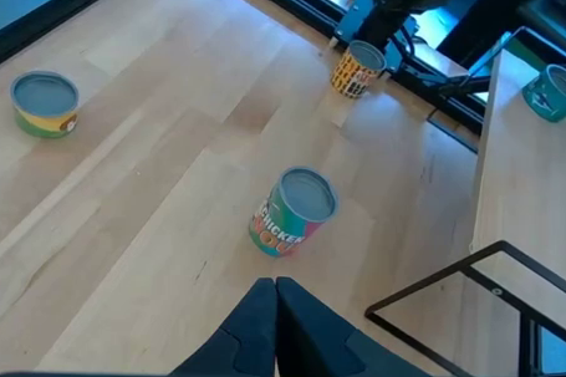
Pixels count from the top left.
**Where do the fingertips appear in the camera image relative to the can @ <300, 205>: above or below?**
Below

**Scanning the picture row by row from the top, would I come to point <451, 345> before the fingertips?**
No

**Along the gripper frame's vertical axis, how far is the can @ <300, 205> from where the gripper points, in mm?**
62 mm down

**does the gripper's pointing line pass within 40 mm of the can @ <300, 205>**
No

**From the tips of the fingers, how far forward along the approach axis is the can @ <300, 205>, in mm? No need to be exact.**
Approx. 282 mm

